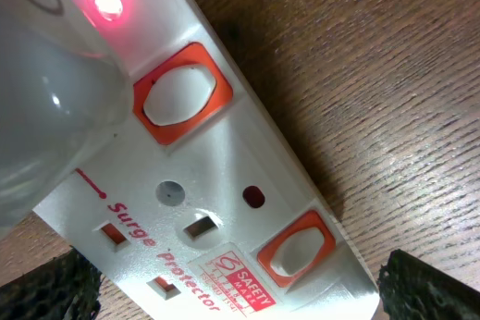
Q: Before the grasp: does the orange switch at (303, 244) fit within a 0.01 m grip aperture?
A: No.
